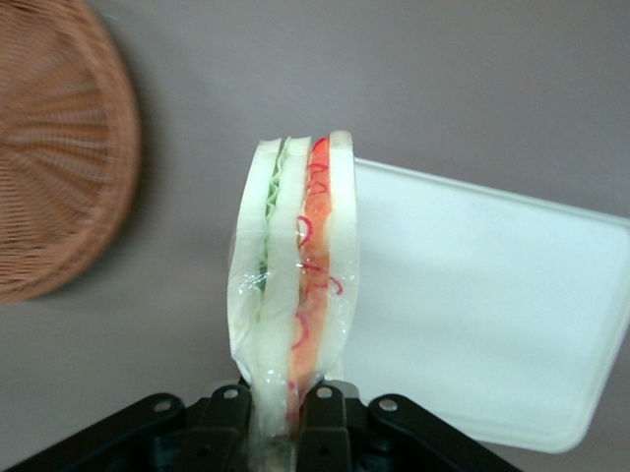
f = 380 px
<question>how far away is the tray at 472,315 from the camera in this shot
Answer in a sentence.</question>
<answer>The camera is separated from the tray at 472,315 by 15.7 inches.</answer>
<question>how far away is point 589,340 from the camera in this shot
Answer in a sentence.</question>
<answer>The camera is separated from point 589,340 by 16.1 inches.</answer>
<question>how far away is the basket at 59,147 from the camera in this shot
Answer in a sentence.</question>
<answer>The camera is separated from the basket at 59,147 by 13.4 inches.</answer>
<question>how far away is point 600,93 from the camera in this shot
Answer in a sentence.</question>
<answer>The camera is separated from point 600,93 by 14.3 inches.</answer>
<question>how far away is point 364,71 from the camera in this shot
Answer in a sentence.</question>
<answer>The camera is separated from point 364,71 by 13.9 inches.</answer>
<question>how far away is point 396,201 from the camera in this shot
Answer in a sentence.</question>
<answer>The camera is separated from point 396,201 by 14.8 inches.</answer>
<question>I'd like the distance from the camera to point 467,113. Answer in a sentence.</question>
<answer>Point 467,113 has a depth from the camera of 14.3 inches.</answer>
<question>How far back from the lens is point 134,308? Answer in a sentence.</question>
<answer>In camera coordinates, point 134,308 has a depth of 15.3 inches.</answer>
